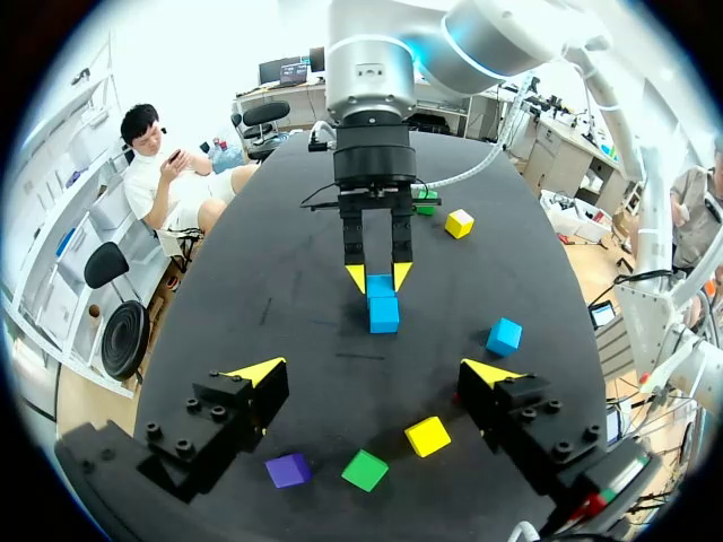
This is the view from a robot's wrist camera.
(1) From where the camera stands, is the yellow cube at (428,435) or the spot at pixel (434,117) closer?
Solution: The yellow cube at (428,435).
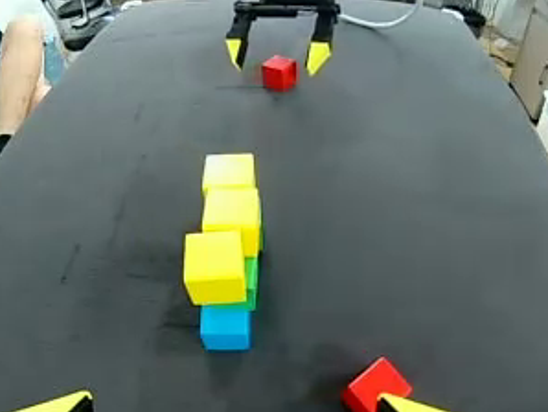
(2) From where the camera stands, is the spot at pixel (337,210) or the spot at pixel (175,372) closer?
Solution: The spot at pixel (175,372).
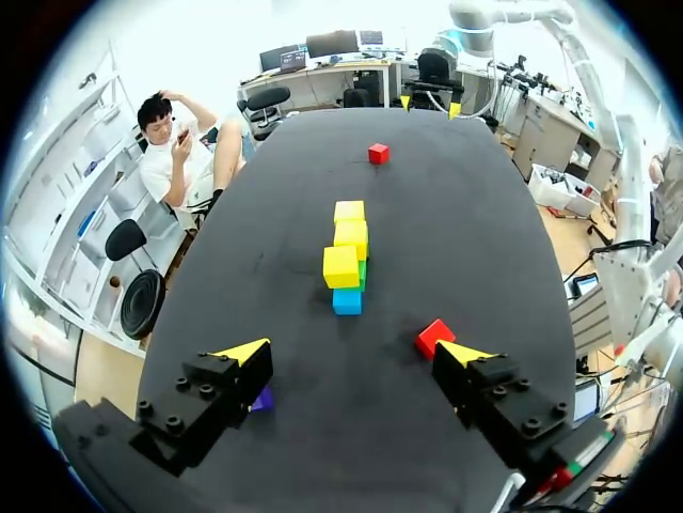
(3) From where the camera stands, is the spot at pixel (401,340) or the spot at pixel (307,169) closer?
Solution: The spot at pixel (401,340).
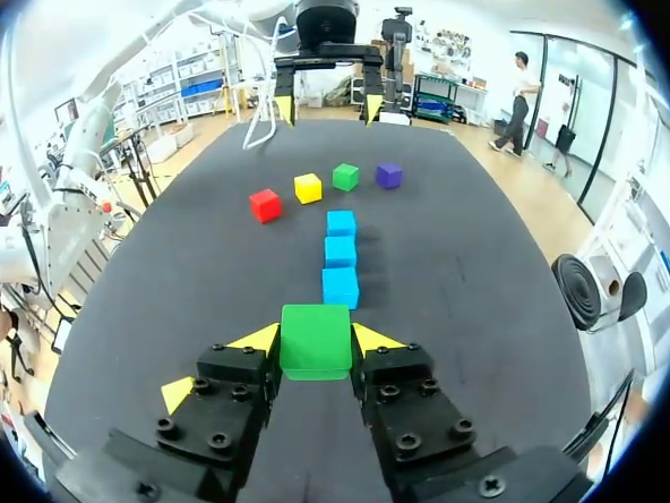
(4) From where the camera stands, is the spot at pixel (439,155) or the green cube at (315,360) closer?
Solution: The green cube at (315,360).
